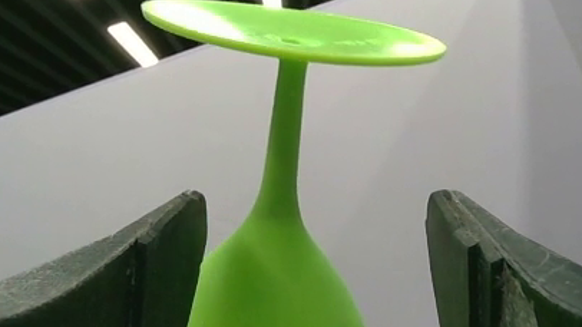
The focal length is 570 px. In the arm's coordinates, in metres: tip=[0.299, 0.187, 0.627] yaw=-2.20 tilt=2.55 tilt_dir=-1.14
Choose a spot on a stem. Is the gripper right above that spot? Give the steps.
Stem: pixel (278, 198)
Going straight down, the gripper lands at: (317, 199)
Error right in the image: about -0.009 m
Error up in the image: about 0.004 m
Image right, in the arm's axes = (cos(yaw), sin(yaw)) = (cos(-2.20), sin(-2.20)) = (-0.589, -0.808)
Image up, in the arm's axes = (-sin(yaw), cos(yaw)) = (0.808, -0.589)
Move = error right * image right + error up * image up = -0.009 * (-0.589, -0.808) + 0.004 * (0.808, -0.589) = (0.009, 0.005) m
New position = tip + move = (0.299, 0.187) + (0.009, 0.005) = (0.308, 0.192) m
Distance to move = sqrt(0.009^2 + 0.005^2) = 0.010 m
Lined up (within 0.02 m)? 0.010 < 0.02, so yes
